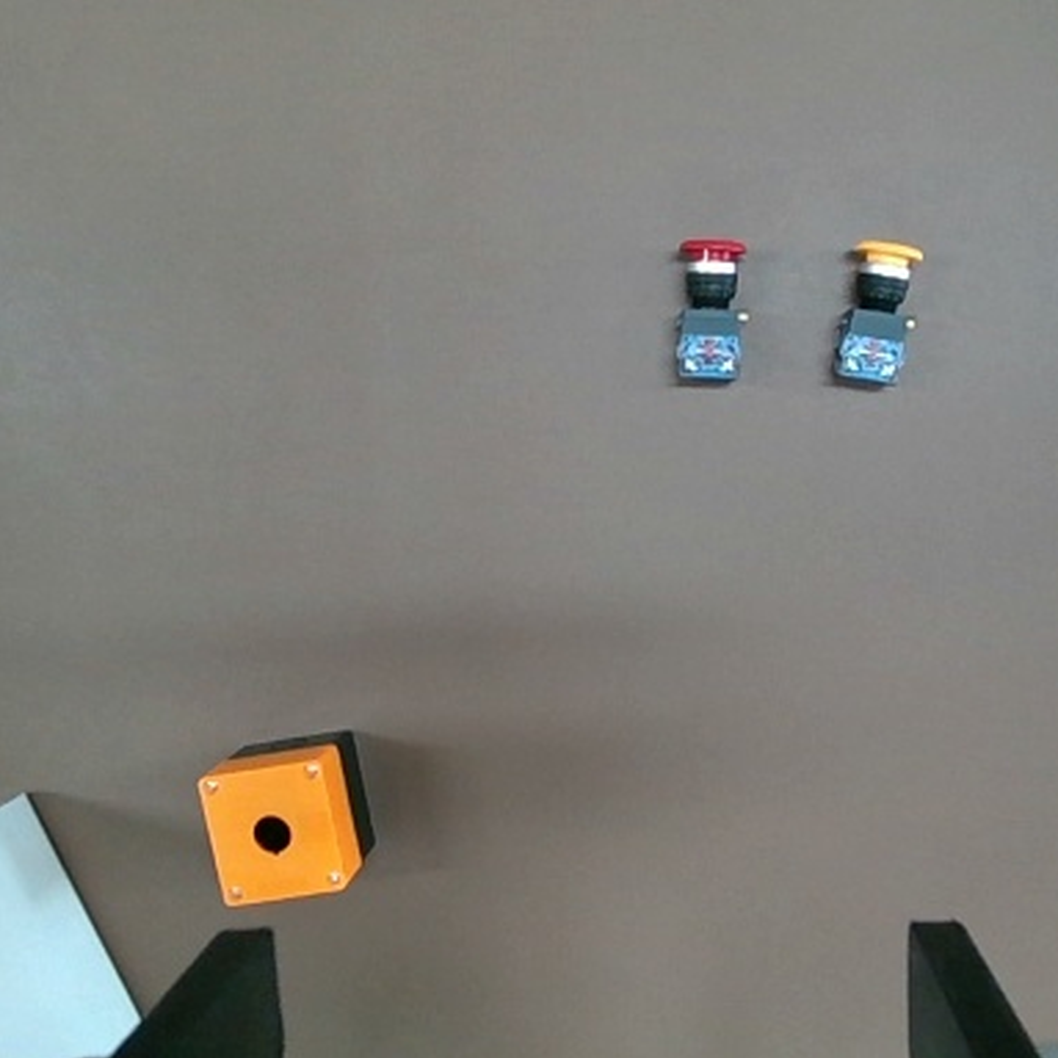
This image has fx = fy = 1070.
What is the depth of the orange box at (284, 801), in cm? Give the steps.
Physical size ~ 8.8 cm
Edge pixels: (273, 744), (303, 896)
Apparent size = sqrt((303 - 273)**2 + (896 - 744)**2) = 155 px
Depth = focal length * physical size / apparent size = 1070 * 8.8 / 155 = 60.7 cm
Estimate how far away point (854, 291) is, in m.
0.627
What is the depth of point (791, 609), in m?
0.650
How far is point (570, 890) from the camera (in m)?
0.674
